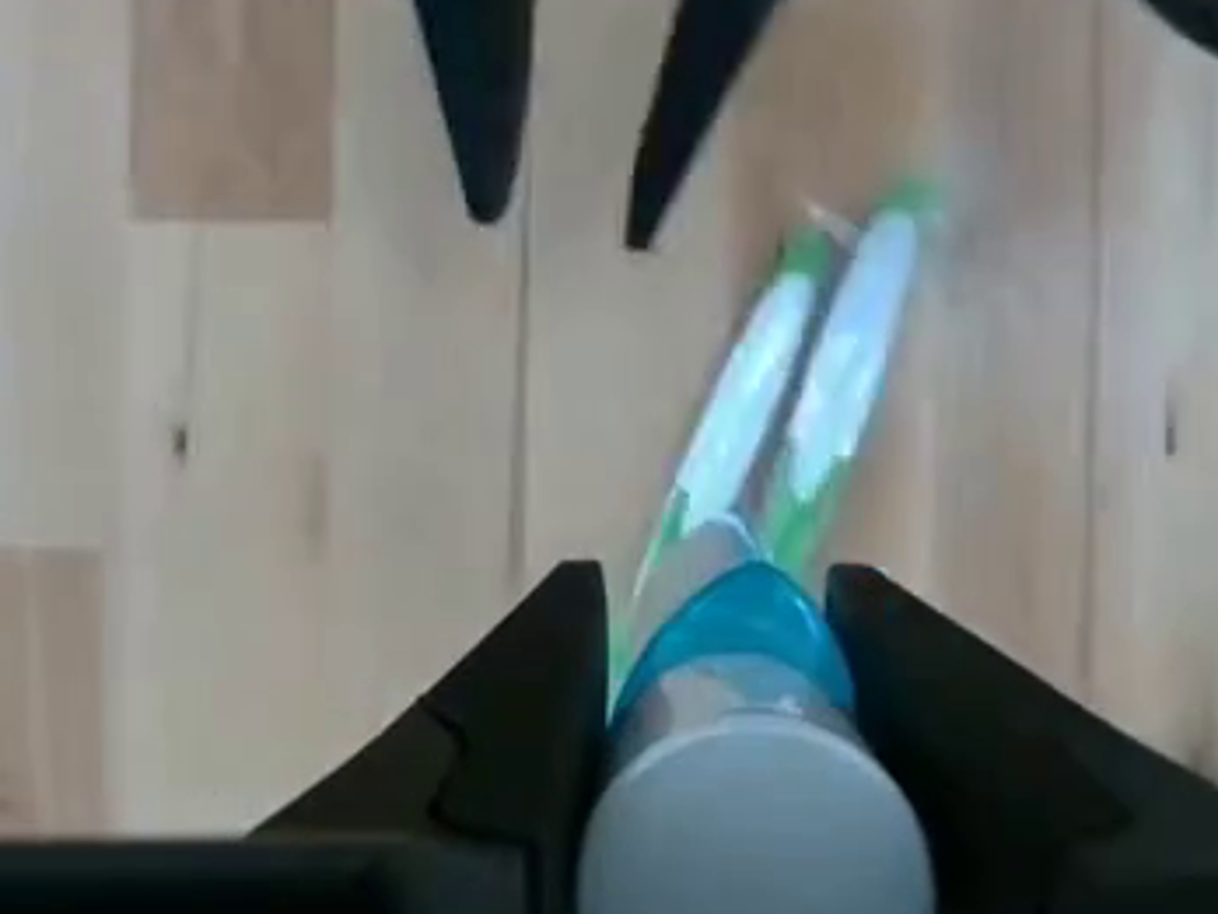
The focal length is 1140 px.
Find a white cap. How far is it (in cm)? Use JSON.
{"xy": [757, 866], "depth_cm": 6.7}
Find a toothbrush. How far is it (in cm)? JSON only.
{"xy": [852, 362], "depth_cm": 23.2}
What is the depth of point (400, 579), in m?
0.25
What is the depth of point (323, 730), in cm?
25.3
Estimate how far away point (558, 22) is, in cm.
24.5
